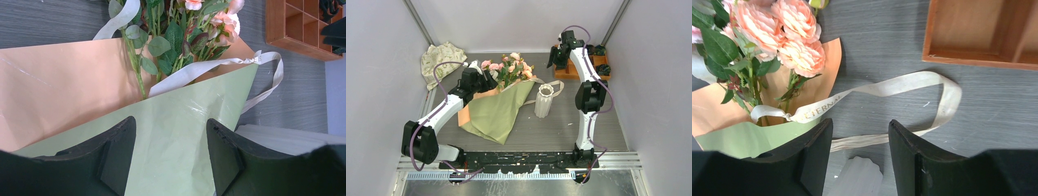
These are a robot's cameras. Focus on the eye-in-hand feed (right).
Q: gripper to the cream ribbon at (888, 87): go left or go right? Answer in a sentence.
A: I'm going with right.
